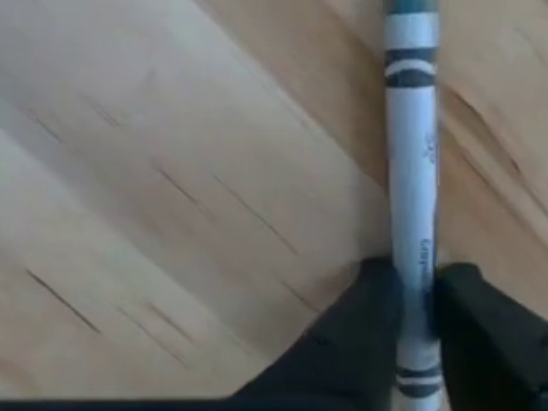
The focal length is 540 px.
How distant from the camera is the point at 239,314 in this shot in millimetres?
106

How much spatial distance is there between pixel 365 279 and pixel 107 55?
57 millimetres

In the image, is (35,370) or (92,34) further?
(35,370)

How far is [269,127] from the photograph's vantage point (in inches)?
3.65

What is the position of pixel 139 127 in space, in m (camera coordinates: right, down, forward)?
(-0.022, -0.013, 0.097)

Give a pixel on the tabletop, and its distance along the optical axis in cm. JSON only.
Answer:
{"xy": [40, 142], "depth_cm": 10.2}

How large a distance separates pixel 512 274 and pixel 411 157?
0.032 metres

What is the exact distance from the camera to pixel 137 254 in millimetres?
106

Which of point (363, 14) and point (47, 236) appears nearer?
point (363, 14)

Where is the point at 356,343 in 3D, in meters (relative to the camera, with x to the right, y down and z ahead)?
(0.011, 0.018, 0.069)

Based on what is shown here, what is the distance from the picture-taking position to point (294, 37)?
0.087 m

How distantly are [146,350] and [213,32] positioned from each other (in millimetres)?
63

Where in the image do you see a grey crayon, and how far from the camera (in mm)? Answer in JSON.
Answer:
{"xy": [408, 142], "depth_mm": 81}

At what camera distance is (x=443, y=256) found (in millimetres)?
94

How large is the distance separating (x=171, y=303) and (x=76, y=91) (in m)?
0.042

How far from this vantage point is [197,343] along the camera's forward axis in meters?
0.110

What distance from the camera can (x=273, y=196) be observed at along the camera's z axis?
97 millimetres

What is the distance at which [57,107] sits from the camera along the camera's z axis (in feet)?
0.325
